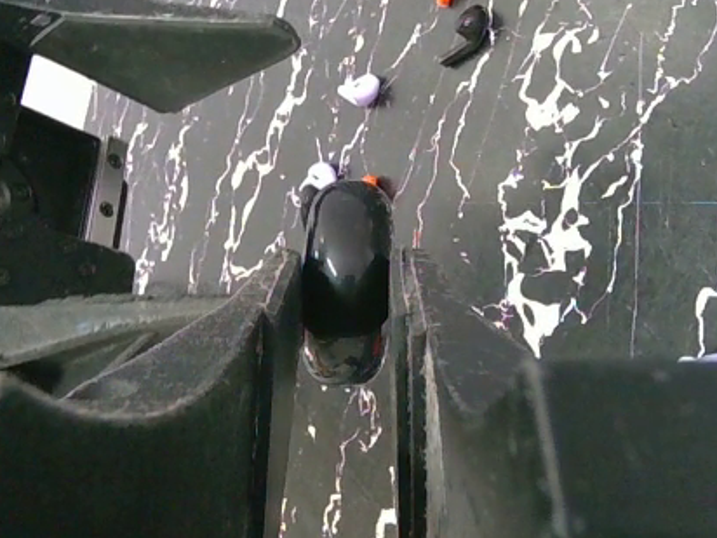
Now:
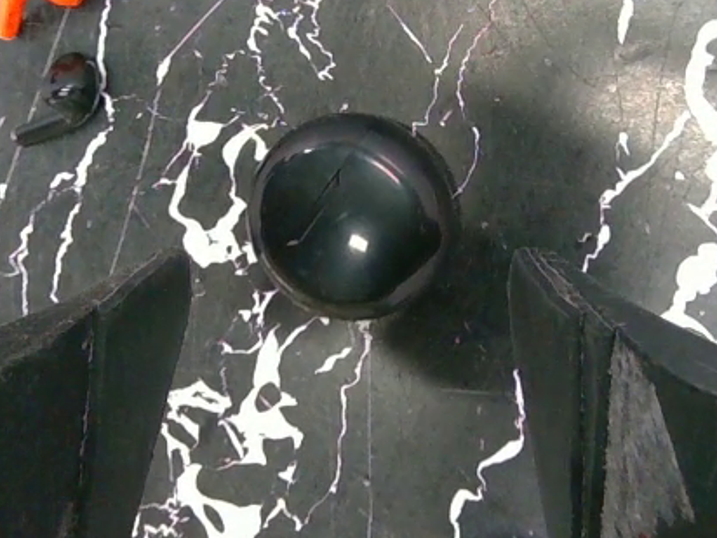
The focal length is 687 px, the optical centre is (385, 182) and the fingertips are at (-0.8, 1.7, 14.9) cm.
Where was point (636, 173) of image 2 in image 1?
out of view
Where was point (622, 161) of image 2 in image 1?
out of view
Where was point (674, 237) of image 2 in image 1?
out of view
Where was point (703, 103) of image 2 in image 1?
out of view
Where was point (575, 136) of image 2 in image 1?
out of view
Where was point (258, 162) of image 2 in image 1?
[574, 53]
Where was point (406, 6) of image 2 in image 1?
out of view
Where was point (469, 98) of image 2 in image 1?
out of view
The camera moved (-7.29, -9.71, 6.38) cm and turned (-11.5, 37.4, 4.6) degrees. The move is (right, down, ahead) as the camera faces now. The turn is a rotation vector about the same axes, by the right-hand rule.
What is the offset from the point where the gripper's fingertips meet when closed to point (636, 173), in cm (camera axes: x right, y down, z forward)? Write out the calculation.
Match in image 1: out of view, so can't triangulate
Estimated depth ≈ 15.9 cm
Right of the camera = (x - centre x) * depth / focal length = (636 - 385) * 15.9 / 687 = 5.8 cm
Down from the camera = (y - centre y) * depth / focal length = (173 - 182) * 15.9 / 687 = -0.2 cm
Offset = (right, down, depth) - fingertips = (5.8, -0.2, 15.9) - (-0.8, 1.7, 14.9) = (6.6, -1.9, 1.0) cm
Between the fingers? no
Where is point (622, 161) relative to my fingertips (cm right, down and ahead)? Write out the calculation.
Match in image 1: out of view, so can't triangulate
Estimated depth ≈ 15.9 cm
Right of the camera = (x - centre x) * depth / focal length = (622 - 385) * 15.9 / 687 = 5.5 cm
Down from the camera = (y - centre y) * depth / focal length = (161 - 182) * 15.9 / 687 = -0.5 cm
Offset = (right, down, depth) - fingertips = (5.5, -0.5, 15.9) - (-0.8, 1.7, 14.9) = (6.3, -2.2, 1.0) cm
Between the fingers? no
